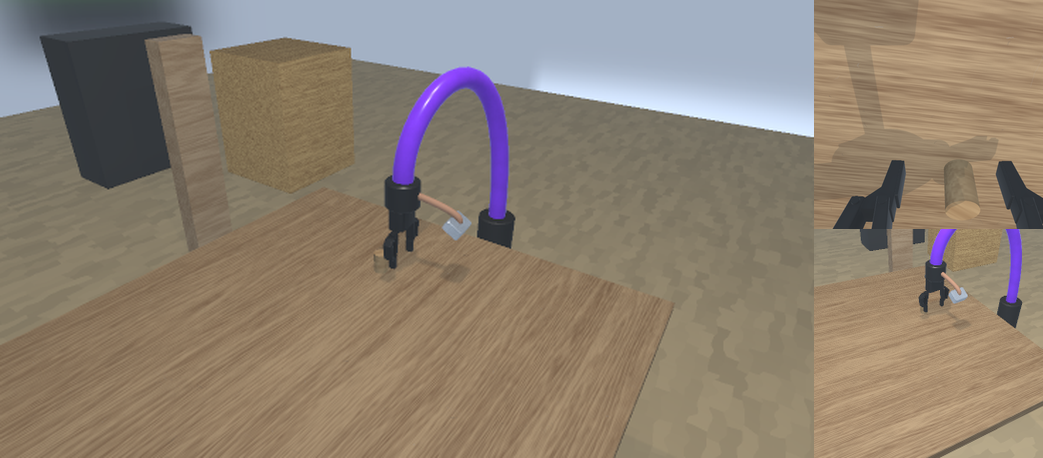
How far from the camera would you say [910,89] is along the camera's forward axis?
142mm

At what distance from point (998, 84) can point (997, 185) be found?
11.9cm

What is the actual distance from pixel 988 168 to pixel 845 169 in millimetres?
144

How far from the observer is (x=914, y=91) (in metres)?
0.143

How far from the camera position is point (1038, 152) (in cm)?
17.1

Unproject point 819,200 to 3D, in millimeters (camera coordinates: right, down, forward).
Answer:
(-128, 101, 227)

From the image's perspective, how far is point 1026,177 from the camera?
7.53 inches

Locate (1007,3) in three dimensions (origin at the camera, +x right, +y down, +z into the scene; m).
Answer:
(0.046, -0.065, 0.109)

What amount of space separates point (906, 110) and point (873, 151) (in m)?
0.057

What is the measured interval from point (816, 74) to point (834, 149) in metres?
0.075

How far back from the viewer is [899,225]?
0.253 meters

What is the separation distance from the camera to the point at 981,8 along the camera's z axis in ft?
0.365

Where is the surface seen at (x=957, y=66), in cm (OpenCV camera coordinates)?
(2.0, -3.3, 13.1)

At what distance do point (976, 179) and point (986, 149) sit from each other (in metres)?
0.043

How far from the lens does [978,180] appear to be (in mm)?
196

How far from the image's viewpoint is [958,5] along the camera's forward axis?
111 millimetres

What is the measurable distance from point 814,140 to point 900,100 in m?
0.093

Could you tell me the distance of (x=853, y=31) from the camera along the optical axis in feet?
0.399
